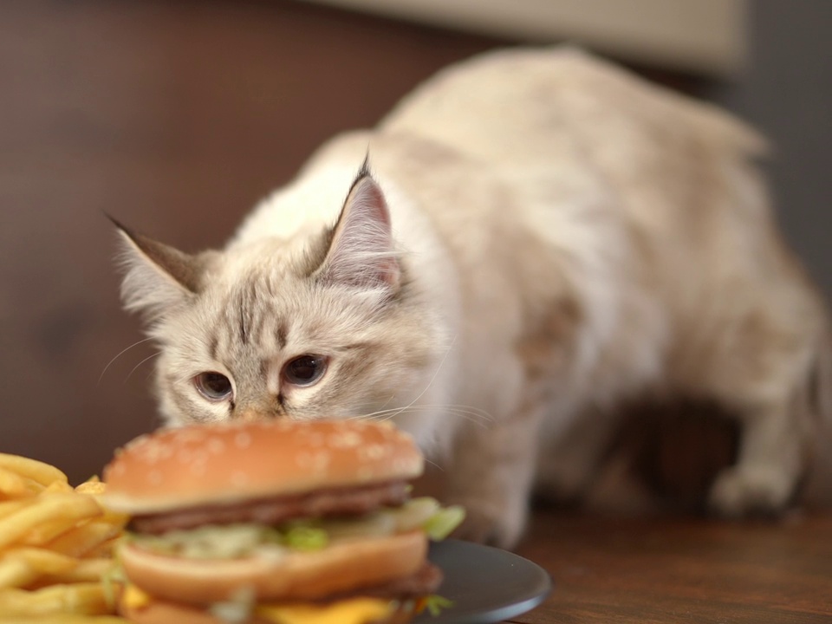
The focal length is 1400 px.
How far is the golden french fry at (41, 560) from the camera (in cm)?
43.5
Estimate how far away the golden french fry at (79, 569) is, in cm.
45.2
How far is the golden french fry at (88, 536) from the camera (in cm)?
47.0
